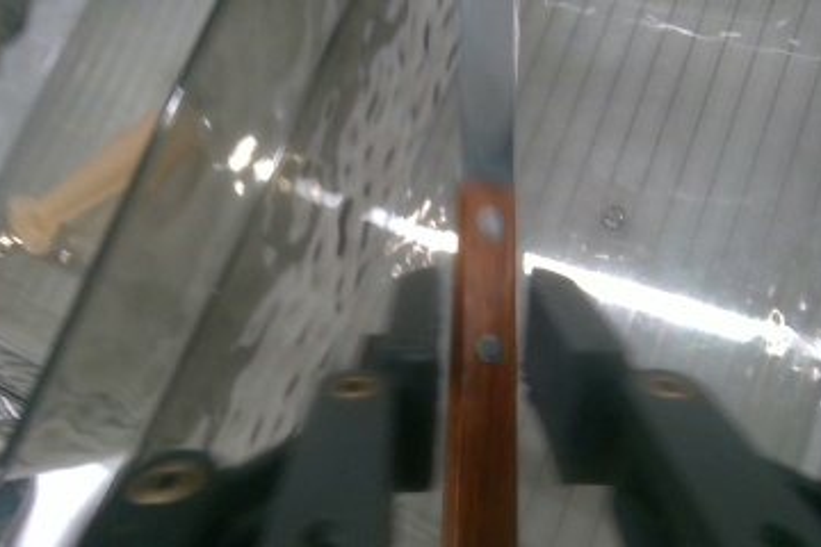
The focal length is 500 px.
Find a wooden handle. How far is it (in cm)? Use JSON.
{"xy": [482, 415], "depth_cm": 8.6}
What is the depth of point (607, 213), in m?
0.169
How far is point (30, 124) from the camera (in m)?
0.222
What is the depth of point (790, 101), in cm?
16.6
